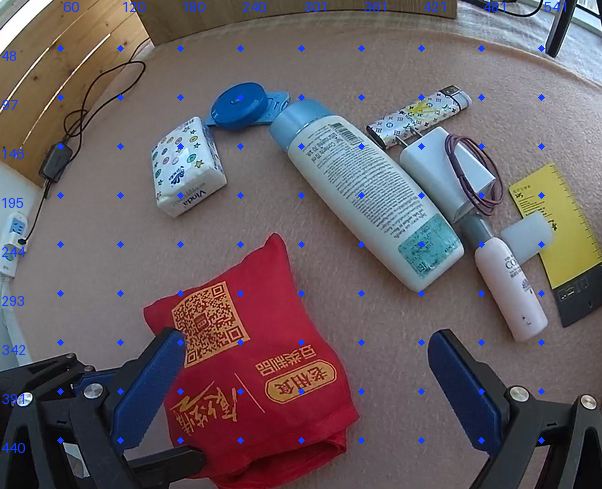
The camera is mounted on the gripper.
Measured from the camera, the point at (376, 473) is 11 cm away.
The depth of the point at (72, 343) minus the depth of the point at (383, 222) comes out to 8 cm.
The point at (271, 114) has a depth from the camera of 22 cm.
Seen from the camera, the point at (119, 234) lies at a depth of 24 cm.
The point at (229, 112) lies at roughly 21 cm from the camera.
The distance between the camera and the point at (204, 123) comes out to 23 cm.
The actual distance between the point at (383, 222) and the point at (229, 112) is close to 16 cm.
